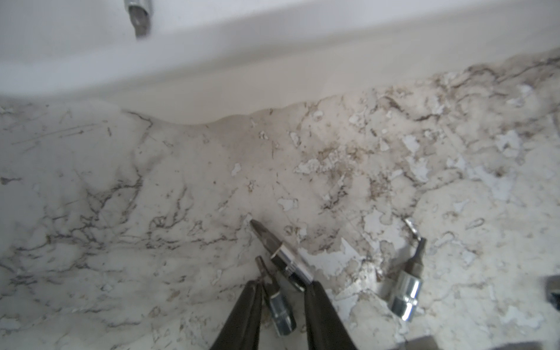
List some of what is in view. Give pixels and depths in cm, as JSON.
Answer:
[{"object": "desktop", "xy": [149, 196], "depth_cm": 10.1}]

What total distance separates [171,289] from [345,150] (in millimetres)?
109

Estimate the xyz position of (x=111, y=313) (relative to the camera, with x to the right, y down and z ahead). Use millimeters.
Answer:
(-87, 67, 101)

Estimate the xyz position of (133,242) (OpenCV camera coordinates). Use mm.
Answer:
(-75, 32, 101)

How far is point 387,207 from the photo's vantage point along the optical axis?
0.096 metres

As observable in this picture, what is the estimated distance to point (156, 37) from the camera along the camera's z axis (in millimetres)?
98

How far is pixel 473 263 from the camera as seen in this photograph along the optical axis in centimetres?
9.3

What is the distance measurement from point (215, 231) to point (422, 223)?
10.1 centimetres

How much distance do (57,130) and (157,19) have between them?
75 mm

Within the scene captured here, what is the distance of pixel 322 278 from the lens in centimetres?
9.7

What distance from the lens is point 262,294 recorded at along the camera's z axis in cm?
9.5

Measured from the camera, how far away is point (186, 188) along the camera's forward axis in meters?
0.100

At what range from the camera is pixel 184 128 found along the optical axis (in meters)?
0.101

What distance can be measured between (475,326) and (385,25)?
0.141 m

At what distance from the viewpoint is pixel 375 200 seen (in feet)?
0.315
